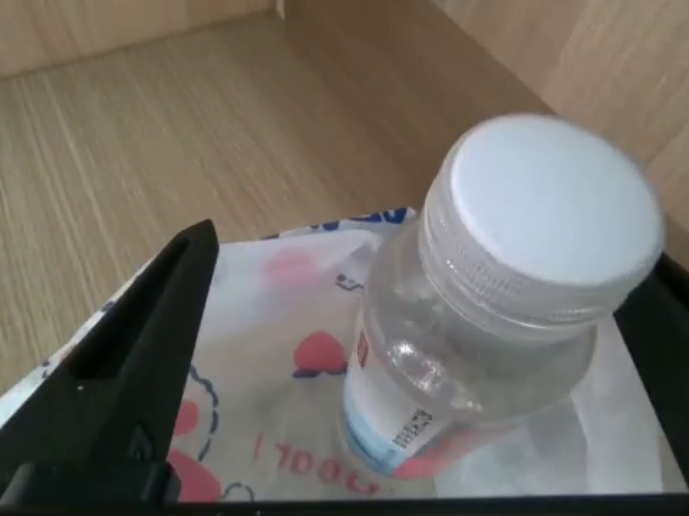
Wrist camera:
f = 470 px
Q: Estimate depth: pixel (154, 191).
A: 30.5 cm
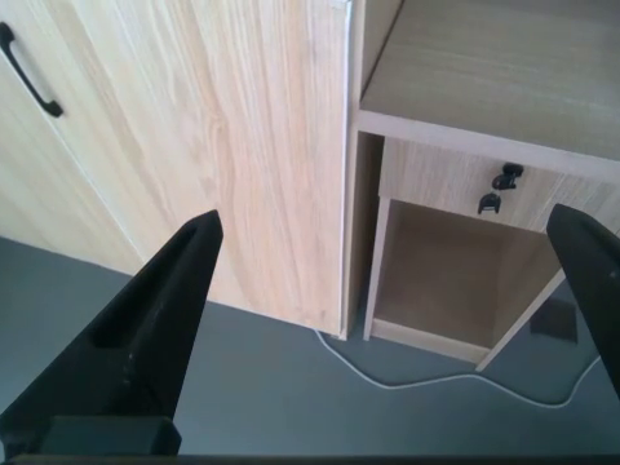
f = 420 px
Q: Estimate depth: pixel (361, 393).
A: 100.0 cm
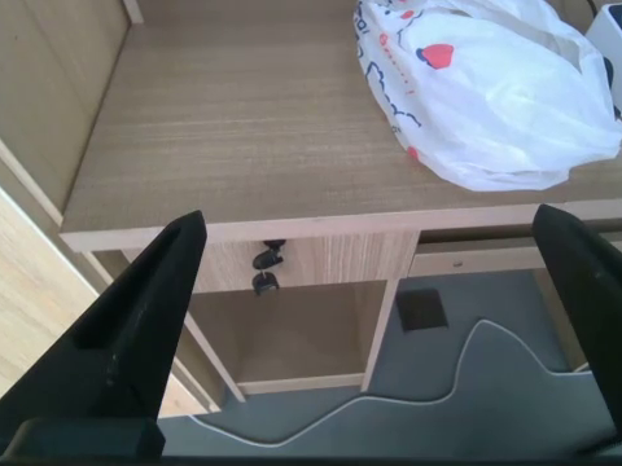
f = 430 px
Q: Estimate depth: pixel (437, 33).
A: 34.2 cm
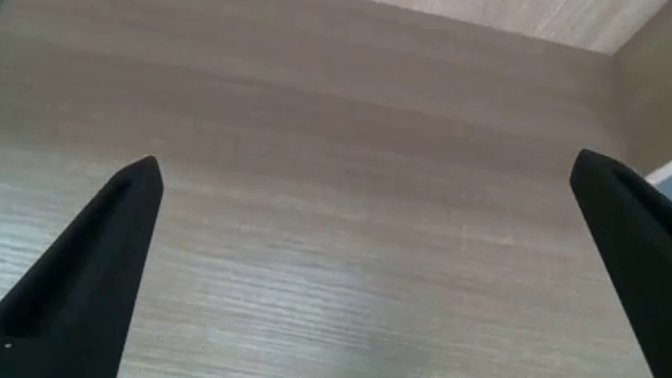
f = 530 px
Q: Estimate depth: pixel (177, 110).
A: 39.8 cm
